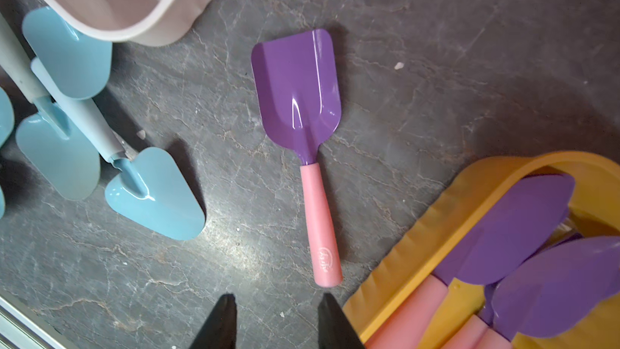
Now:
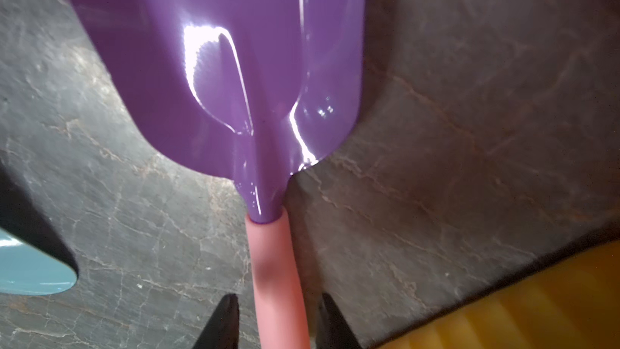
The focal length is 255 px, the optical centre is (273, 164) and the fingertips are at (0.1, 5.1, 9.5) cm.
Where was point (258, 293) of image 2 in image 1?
[306, 207]
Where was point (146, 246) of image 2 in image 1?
[246, 198]
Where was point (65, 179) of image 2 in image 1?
[216, 161]
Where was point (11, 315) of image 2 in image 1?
[152, 265]
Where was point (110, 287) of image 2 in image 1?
[221, 232]
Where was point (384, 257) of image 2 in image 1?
[369, 192]
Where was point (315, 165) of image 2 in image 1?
[327, 140]
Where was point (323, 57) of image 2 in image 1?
[326, 94]
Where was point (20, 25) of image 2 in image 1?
[218, 96]
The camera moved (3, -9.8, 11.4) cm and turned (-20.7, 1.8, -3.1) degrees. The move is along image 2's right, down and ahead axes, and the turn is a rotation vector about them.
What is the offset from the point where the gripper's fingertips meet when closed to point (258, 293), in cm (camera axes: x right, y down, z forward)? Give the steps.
Same point in image 1: (306, 207)
Lens distortion: small
Corrected for the turn = (306, 207) rotated by (20.7, -1.8, 3.1) degrees = (298, 115)
Disparity in y = 115 - 293 = -178 px
Pixels from centre = 115 - 164 = -49 px
Depth = (focal length * move down - pixels from centre * move ahead) / disparity = (255 * (-9.8) - (-49) * 11.4) / (-178) = (-2499 - (-558.6)) / (-178) = -1940.4 / (-178) = 10.9 cm
Right of the camera ~ -0.7 cm
Down from the camera ~ 5.1 cm
Offset = (right, down, depth) - fingertips = (-0.7, 5.1, 10.9) - (0.1, 5.1, 9.5) = (-0.8, 0.0, 1.4) cm
Between the fingers? maybe
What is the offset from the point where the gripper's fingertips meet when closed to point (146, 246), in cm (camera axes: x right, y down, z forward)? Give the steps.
Same point in image 1: (246, 198)
Lens distortion: small
Corrected for the turn = (246, 198) rotated by (20.7, -1.8, 3.1) degrees = (238, 103)
Disparity in y = 103 - 246 = -143 px
Pixels from centre = 103 - 164 = -61 px
Depth = (focal length * move down - pixels from centre * move ahead) / disparity = (255 * (-9.8) - (-61) * 11.4) / (-143) = (-2499 - (-695.4)) / (-143) = -1803.6 / (-143) = 12.6 cm
Right of the camera ~ -6.3 cm
Down from the camera ~ 3.8 cm
Offset = (right, down, depth) - fingertips = (-6.3, 3.8, 12.6) - (0.1, 5.1, 9.5) = (-6.4, -1.3, 3.1) cm
Between the fingers? no
